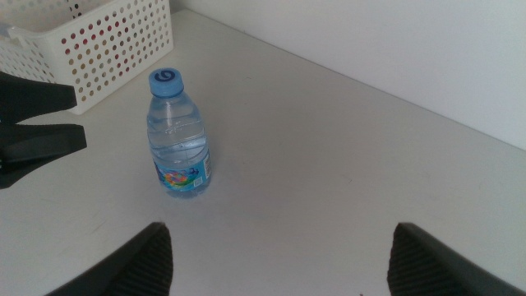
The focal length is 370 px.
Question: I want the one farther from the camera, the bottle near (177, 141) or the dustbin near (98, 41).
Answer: Of the bottle near (177, 141) and the dustbin near (98, 41), the one sitting further away is the dustbin.

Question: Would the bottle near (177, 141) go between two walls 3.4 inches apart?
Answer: yes

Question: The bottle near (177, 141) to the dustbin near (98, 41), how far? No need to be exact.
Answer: The bottle near (177, 141) and the dustbin near (98, 41) sit about 10 inches from each other.

